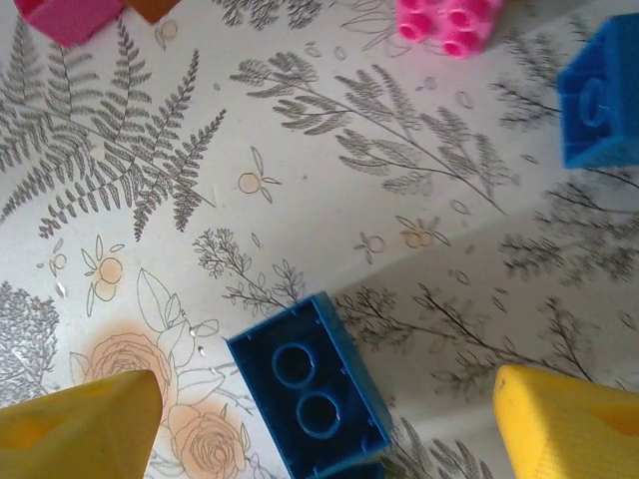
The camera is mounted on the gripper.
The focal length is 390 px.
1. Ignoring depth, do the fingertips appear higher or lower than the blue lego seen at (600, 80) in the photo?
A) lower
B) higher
A) lower
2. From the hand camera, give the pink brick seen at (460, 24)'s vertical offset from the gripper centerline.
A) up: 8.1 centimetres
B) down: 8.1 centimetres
A) up: 8.1 centimetres
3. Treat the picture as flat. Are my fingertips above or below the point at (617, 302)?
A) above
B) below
B) below
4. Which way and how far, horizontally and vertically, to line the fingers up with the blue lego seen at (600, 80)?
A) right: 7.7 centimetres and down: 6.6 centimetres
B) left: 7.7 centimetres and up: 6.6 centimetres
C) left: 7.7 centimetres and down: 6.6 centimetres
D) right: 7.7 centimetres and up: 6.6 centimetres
D) right: 7.7 centimetres and up: 6.6 centimetres
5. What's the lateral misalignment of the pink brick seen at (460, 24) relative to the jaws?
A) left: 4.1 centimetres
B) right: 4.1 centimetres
B) right: 4.1 centimetres
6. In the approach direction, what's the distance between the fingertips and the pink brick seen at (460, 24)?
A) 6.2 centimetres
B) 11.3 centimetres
A) 6.2 centimetres
